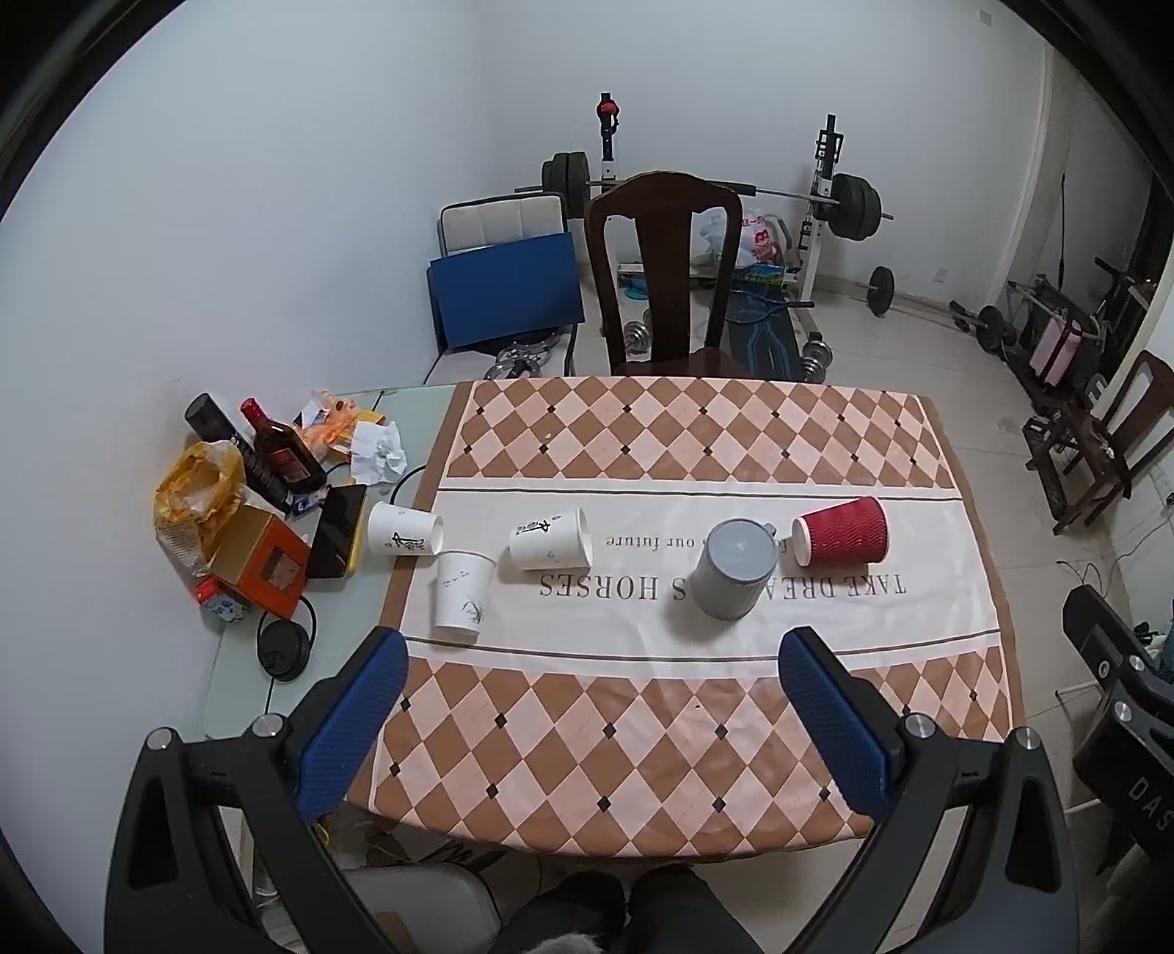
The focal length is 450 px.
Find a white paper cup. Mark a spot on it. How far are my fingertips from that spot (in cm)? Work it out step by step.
Where the fingertips would meet: pixel (589, 615), depth ≈ 13.1 cm
White paper cup: pixel (556, 541), depth ≈ 53.3 cm
Ahead = object depth - fingertip depth = 53.3 - 13.1 = 40.2 cm
Right of the fingertips ≈ -4.0 cm
Down from the fingertips ≈ 1.7 cm
Total distance = √(ahead² + right² + down²) = √(40.2² + (-4.0)² + 1.7²) = 40.4 cm
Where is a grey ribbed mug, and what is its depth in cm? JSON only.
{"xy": [739, 555], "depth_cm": 45.8}
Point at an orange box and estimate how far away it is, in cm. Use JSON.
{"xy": [263, 558], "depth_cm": 49.6}
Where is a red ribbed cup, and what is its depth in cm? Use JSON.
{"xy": [845, 534], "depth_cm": 49.3}
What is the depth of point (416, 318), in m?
1.206
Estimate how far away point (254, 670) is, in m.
0.509
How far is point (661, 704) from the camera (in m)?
0.472
